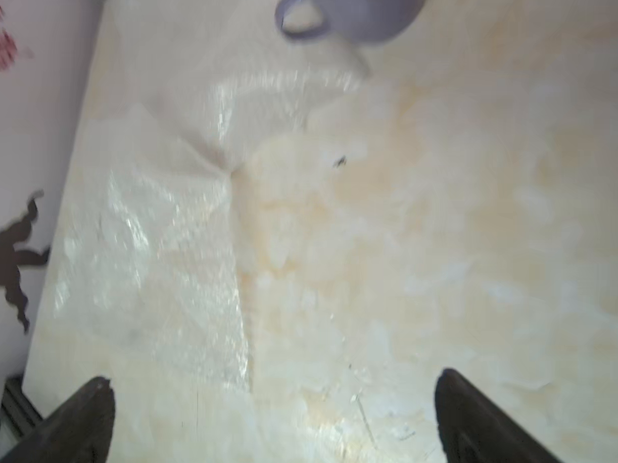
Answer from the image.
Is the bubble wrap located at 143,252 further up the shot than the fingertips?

yes

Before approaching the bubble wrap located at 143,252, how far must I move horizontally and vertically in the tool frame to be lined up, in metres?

left by 0.181; down by 0.173

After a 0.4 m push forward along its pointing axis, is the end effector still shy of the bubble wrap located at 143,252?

no

